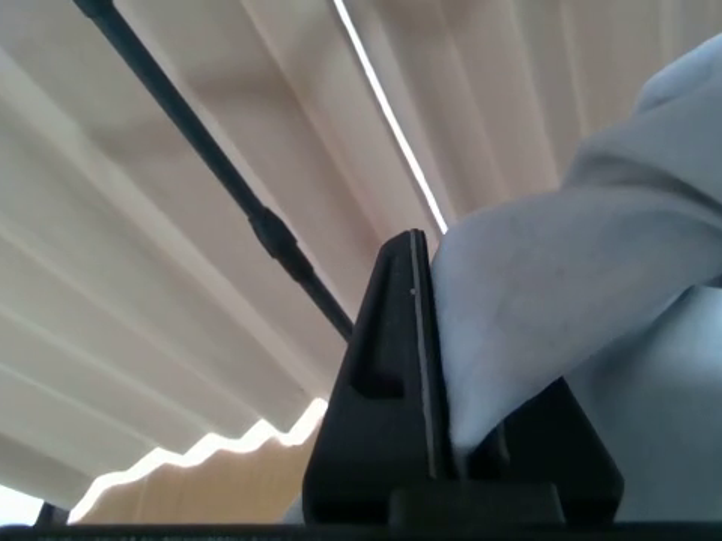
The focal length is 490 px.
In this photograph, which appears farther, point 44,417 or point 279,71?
point 44,417

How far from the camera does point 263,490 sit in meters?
1.177

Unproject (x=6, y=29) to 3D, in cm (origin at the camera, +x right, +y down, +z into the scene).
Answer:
(-38.0, -26.0, 54.5)

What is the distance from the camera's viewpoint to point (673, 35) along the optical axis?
0.584m

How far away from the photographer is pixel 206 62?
1.924 feet

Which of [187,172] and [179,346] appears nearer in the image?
[187,172]

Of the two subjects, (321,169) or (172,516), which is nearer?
(321,169)

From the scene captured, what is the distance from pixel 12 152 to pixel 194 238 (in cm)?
24.5

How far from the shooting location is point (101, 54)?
56.2 centimetres

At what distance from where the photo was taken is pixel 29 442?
1.149m

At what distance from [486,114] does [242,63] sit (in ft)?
1.044

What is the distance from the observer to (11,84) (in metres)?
0.583

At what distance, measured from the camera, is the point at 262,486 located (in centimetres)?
118.7

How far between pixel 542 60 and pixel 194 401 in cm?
92.5

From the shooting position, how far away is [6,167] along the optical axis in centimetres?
67.1

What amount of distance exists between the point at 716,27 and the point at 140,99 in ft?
2.400

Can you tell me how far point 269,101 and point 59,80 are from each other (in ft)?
0.779

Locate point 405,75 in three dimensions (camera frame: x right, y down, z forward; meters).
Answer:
(0.053, -0.236, 0.586)

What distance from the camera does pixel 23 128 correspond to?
618 millimetres

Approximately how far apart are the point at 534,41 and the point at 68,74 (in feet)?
1.807

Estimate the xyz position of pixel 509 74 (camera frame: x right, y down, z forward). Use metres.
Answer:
(0.189, -0.251, 0.608)
